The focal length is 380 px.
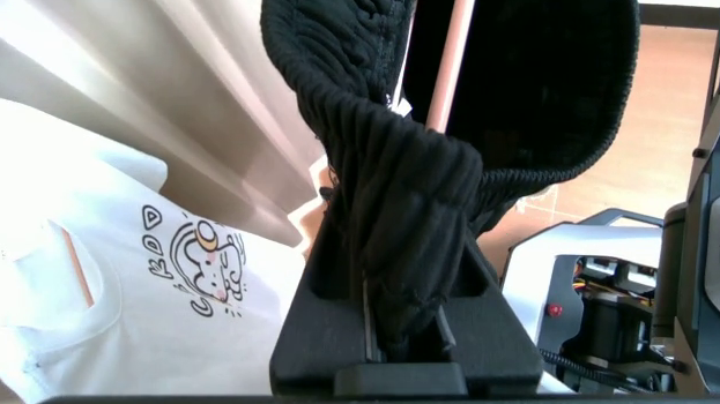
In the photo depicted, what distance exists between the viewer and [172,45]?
2.025 ft

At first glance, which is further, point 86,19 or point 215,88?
point 215,88

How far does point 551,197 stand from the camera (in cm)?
125.0

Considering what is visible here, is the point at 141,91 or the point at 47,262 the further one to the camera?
the point at 141,91

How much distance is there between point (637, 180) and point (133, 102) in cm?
143.1

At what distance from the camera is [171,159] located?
652 mm

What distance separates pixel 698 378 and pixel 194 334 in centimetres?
47.7

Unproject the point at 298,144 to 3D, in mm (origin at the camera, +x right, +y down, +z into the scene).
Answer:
(-205, -193, 1267)

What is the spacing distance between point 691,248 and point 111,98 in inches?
29.37

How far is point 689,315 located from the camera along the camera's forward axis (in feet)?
1.146

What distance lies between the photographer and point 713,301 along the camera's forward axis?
337 millimetres

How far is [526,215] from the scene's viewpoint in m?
1.242

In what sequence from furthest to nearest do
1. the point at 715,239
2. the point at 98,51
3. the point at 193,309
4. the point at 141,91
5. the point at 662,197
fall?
the point at 662,197, the point at 141,91, the point at 98,51, the point at 193,309, the point at 715,239

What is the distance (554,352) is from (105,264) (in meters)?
0.914

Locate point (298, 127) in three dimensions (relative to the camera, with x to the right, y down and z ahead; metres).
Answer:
(-0.194, -0.237, 1.193)

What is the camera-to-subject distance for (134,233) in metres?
0.454

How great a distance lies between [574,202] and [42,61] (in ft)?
4.469

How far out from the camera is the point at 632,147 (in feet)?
4.156

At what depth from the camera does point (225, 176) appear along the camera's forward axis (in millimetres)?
874

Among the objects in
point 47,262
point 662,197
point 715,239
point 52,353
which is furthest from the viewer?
point 662,197

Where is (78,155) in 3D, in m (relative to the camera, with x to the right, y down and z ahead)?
(-0.351, -0.058, 0.460)

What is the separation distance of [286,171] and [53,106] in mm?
686

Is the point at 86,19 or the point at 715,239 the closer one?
the point at 715,239
